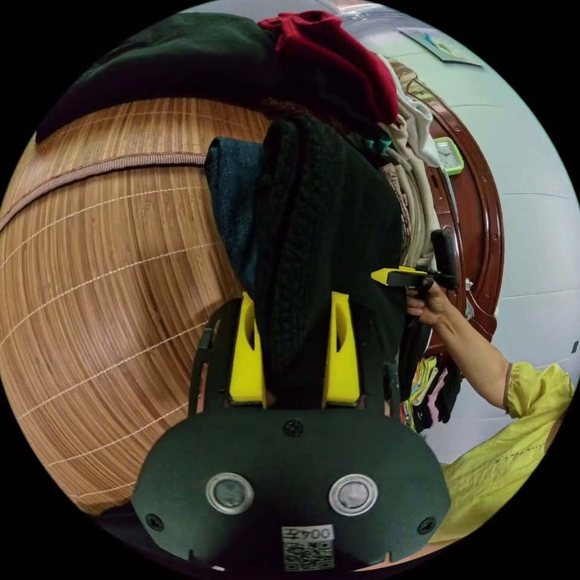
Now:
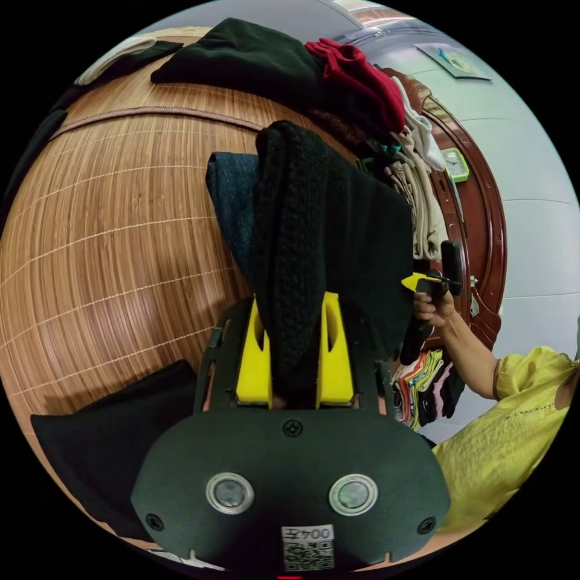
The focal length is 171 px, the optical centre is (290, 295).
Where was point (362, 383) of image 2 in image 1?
on the gripper
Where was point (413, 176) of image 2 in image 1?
[409, 183]
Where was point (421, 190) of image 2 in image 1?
[418, 199]
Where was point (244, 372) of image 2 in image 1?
moved
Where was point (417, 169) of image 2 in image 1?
[415, 173]
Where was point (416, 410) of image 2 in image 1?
[411, 420]
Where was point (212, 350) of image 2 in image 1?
on the gripper
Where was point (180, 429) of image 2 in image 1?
on the gripper
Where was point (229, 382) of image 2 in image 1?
on the gripper
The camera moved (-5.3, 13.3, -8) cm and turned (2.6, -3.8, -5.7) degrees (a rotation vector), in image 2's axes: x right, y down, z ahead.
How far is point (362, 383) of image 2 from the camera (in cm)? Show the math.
Match in image 1: it moves with the camera, so can't triangulate
Estimated depth ≈ 6.4 cm
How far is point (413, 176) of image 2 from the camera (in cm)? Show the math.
Match in image 1: (409, 183)
Lens distortion: too large to triangulate
Estimated depth ≈ 33.5 cm
